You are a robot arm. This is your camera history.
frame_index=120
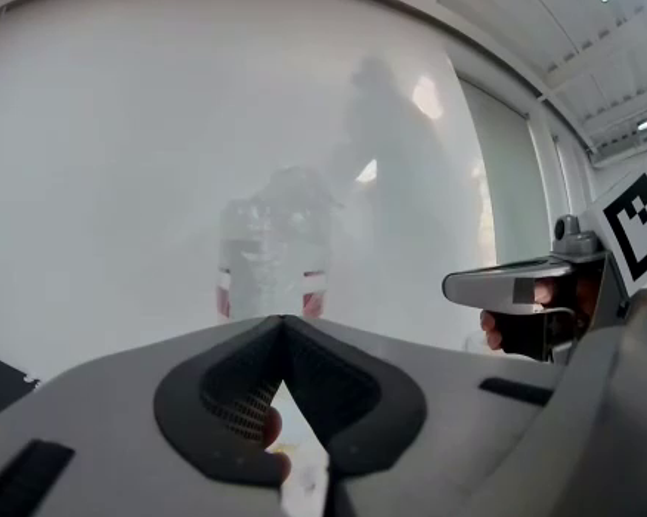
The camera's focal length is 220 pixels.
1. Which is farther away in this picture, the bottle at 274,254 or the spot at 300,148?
The spot at 300,148
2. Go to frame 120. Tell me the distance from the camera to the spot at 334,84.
71.8 centimetres
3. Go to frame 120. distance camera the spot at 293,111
66.2 centimetres
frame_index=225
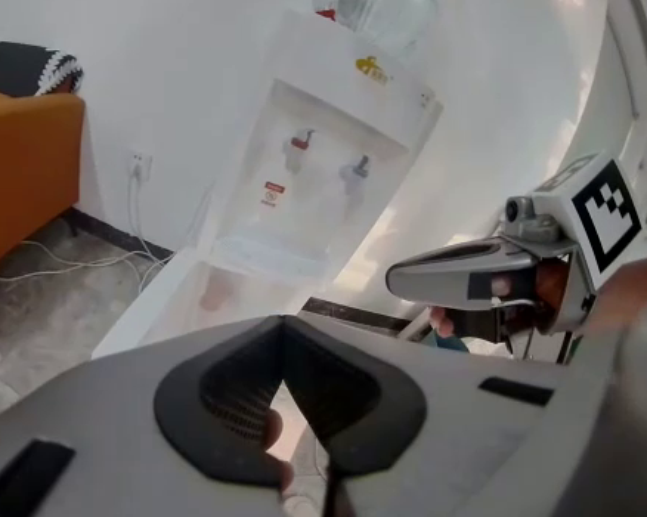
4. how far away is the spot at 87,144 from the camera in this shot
39.6 centimetres
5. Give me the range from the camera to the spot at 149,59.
31.3 centimetres
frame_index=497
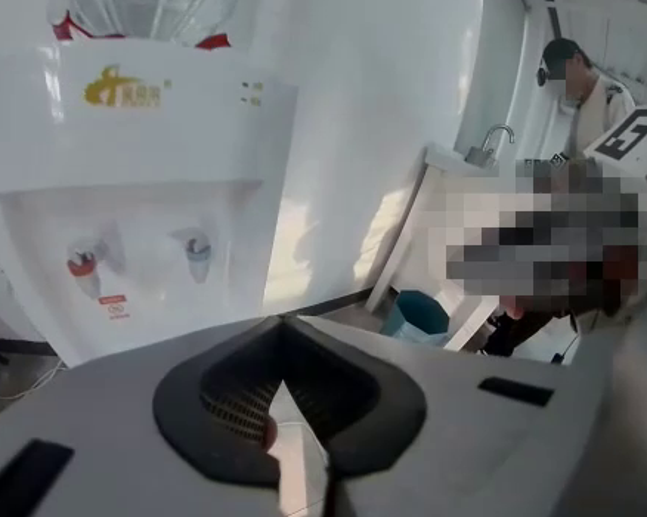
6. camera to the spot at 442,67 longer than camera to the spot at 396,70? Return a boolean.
True
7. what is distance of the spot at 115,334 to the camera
23.1 centimetres
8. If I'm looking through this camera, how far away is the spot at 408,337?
78.6 centimetres
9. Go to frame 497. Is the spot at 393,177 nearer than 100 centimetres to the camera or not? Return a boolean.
True
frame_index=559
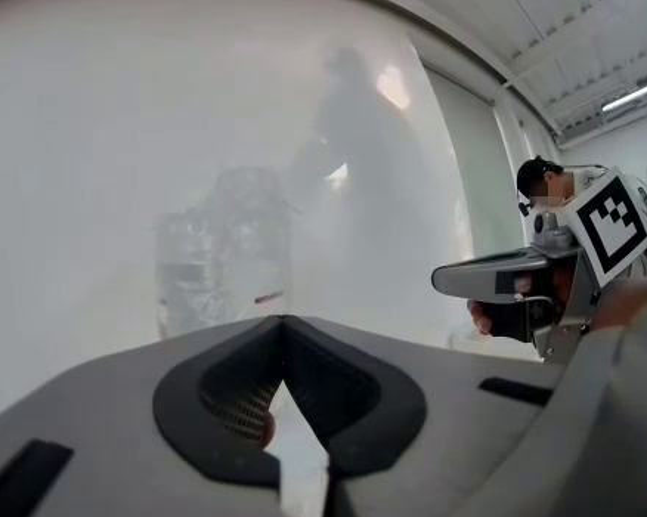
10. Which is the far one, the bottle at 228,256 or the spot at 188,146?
The spot at 188,146
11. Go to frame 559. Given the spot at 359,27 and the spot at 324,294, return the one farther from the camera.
The spot at 359,27
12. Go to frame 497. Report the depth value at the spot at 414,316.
95.8 centimetres
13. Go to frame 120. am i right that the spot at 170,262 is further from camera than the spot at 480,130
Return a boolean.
False
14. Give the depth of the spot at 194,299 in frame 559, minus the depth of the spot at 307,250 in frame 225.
-16.3 centimetres
